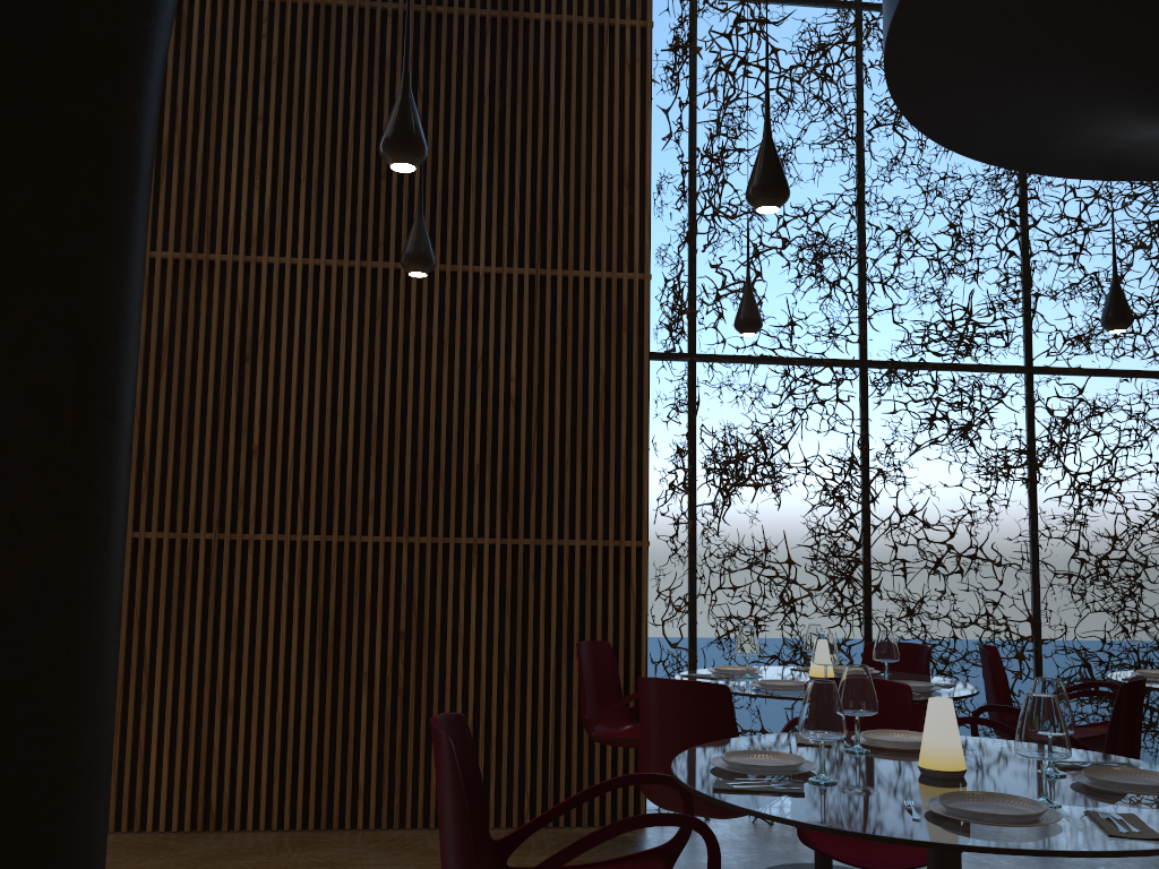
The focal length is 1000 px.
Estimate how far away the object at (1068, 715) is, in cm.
315.7
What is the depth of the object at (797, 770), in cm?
316.7
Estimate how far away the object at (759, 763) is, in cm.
316.8
